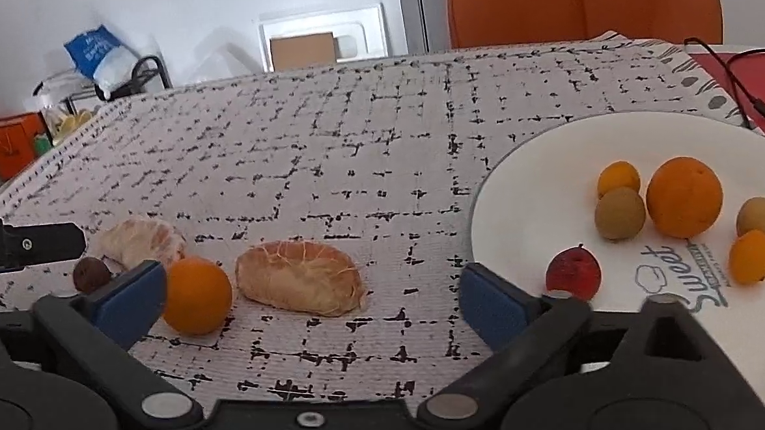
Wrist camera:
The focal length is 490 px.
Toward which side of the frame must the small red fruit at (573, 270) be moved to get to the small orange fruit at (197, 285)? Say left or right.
Left.
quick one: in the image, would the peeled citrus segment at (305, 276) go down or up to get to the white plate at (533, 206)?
Up.
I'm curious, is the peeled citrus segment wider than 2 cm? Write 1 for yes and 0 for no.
1
